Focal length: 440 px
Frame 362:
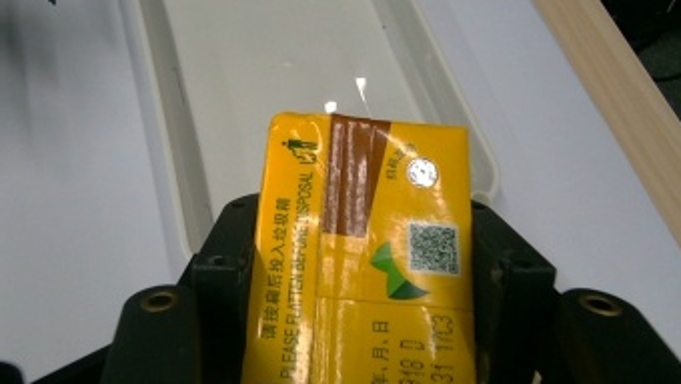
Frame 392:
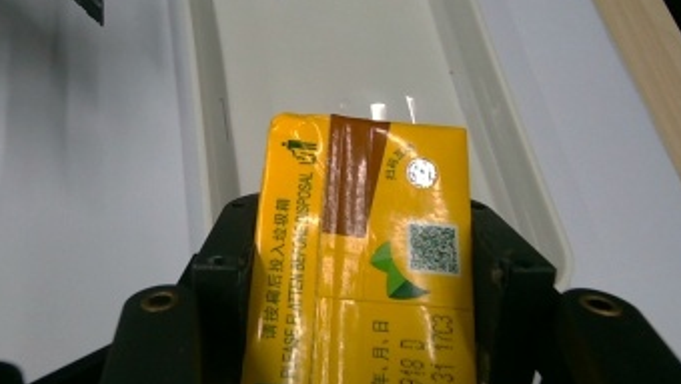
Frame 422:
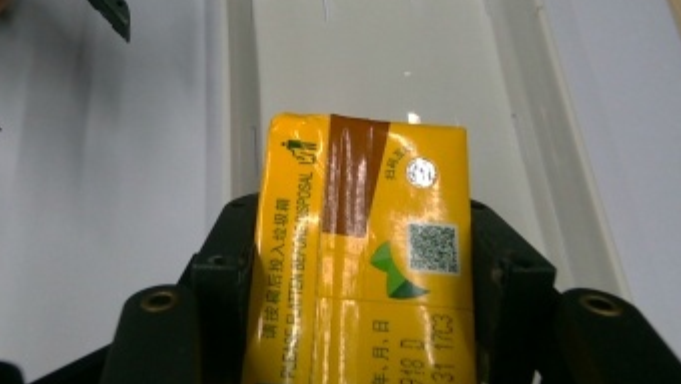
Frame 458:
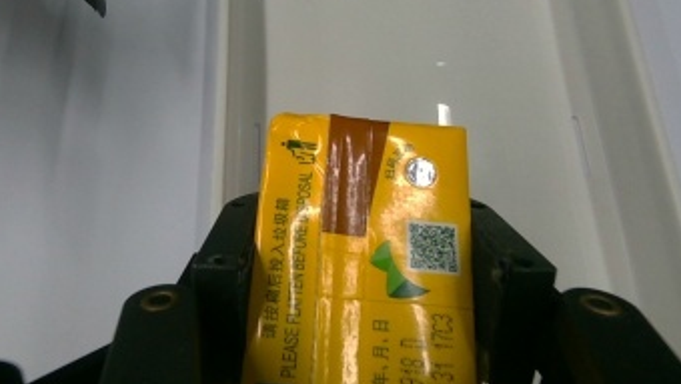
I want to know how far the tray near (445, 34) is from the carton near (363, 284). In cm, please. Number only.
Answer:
22.5
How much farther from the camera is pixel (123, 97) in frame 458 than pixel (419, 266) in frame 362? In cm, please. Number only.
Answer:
15.4
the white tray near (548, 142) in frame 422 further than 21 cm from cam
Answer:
Yes.
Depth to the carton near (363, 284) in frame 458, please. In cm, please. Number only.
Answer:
8.1
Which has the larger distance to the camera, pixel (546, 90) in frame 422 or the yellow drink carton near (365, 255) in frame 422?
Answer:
pixel (546, 90) in frame 422
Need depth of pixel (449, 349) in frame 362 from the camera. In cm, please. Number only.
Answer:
7.9
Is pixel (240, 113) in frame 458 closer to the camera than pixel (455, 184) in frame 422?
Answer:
No.
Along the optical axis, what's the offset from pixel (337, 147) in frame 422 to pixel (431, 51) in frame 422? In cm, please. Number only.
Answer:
22.9
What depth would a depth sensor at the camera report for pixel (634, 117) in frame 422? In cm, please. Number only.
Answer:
32.0
